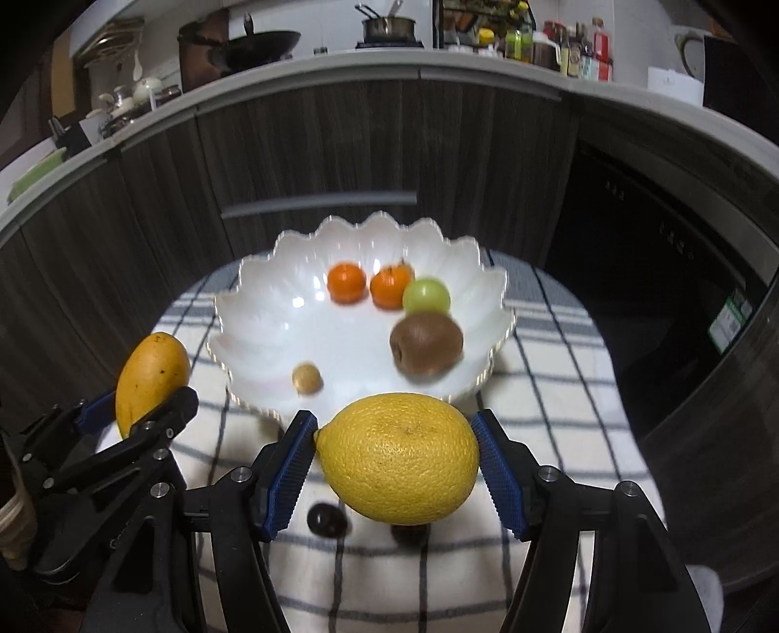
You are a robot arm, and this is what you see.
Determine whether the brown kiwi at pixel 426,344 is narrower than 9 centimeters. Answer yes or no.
Yes
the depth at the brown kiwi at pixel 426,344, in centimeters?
The camera is 24.2 centimeters from the brown kiwi at pixel 426,344.
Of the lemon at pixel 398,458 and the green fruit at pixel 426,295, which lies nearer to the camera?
It looks like the lemon is nearer.
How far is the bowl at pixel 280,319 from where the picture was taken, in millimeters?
315 millimeters from the camera.
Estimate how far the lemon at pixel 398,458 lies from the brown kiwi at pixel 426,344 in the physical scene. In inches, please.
About 6.3 inches apart.
